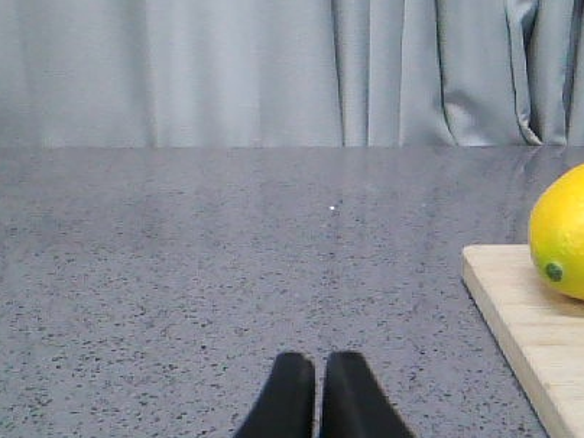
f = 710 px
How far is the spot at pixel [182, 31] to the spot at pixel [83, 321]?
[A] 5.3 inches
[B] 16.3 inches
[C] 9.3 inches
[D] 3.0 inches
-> B
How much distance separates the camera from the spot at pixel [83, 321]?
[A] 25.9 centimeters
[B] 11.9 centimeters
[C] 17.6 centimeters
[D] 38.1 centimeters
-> D
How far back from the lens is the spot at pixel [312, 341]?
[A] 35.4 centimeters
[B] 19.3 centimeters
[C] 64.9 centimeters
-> A
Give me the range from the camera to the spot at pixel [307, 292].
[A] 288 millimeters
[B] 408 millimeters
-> B
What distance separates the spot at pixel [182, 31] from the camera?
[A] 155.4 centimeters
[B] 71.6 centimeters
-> B
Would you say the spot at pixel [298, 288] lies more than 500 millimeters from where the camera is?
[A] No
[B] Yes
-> A
